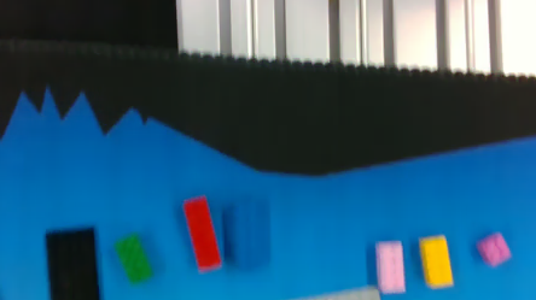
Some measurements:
direction to move the blue brick near (246, 216) to reach the pink brick near (391, 275), left or right: right
the on-screen vertical direction for getting the blue brick near (246, 216) to the longer black block near (74, 287) is down
In image terms, the vertical direction the pink brick near (391, 275) must move to reach the blue brick near (246, 216) is up.
The pink brick near (391, 275), as compared with the longer black block near (74, 287), is found further to the right in the image.
